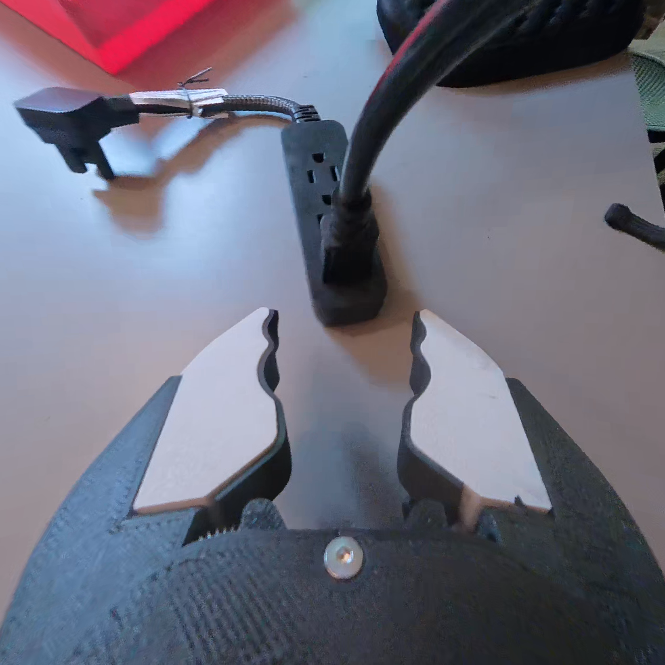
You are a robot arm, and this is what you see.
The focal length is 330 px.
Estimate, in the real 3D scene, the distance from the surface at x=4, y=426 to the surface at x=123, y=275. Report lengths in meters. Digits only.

0.095

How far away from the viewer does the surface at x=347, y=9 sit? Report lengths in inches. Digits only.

10.1

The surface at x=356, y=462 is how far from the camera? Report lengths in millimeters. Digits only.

158

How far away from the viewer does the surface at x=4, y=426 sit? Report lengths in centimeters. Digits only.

17.1

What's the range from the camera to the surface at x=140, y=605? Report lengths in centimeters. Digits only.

4.6

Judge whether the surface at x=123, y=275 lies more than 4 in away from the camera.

yes

